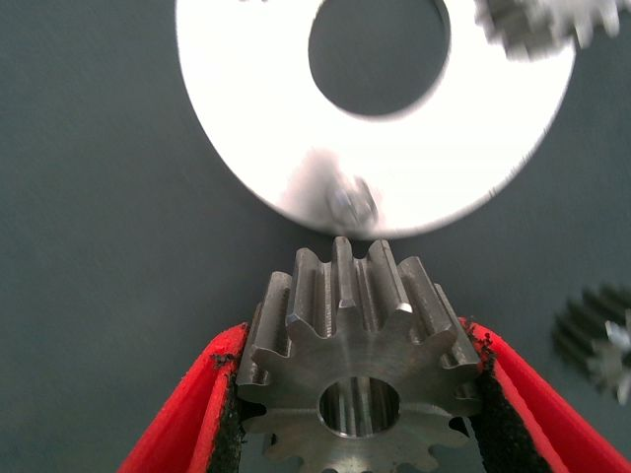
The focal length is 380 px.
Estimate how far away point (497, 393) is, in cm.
7.0
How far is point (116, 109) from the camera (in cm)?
14.0
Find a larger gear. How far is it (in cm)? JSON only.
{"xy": [360, 364], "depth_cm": 7.2}
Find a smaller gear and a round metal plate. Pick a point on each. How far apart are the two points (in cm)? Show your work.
Smaller gear: at (533, 29), depth ≈ 10.7 cm
Round metal plate: at (432, 160), depth ≈ 14.0 cm
Offset across the image ≈ 3.7 cm
Depth offset = 14.0 - 10.7 = 3.3 cm
Distance = √(offset across the image² + depth offset²) = √(3.7² + 3.3²) = 5.0 cm
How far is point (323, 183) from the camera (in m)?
0.141
